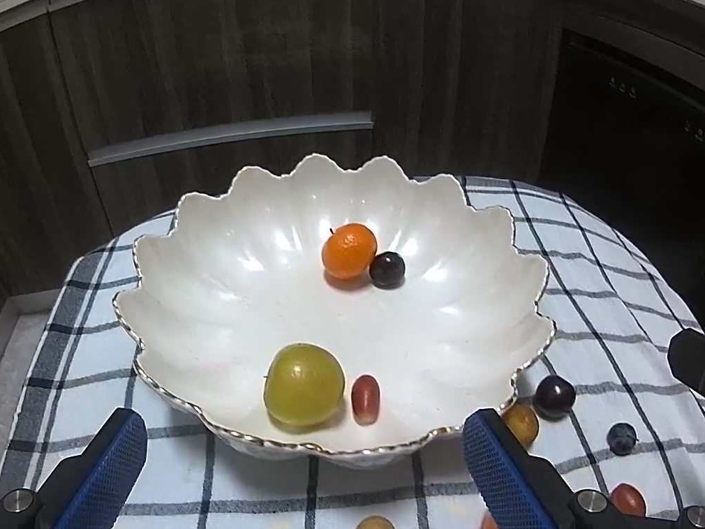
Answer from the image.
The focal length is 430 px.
> If the white scalloped bowl near (233, 285) must leave the photo by the nearest side, which way does it travel, left or right?
A. left B. right
A
> In normalised coordinates running from -1 at the right edge to +1 at the left edge, is the white scalloped bowl near (233, 285)'s horizontal coordinate positive or negative?
A. negative B. positive
B
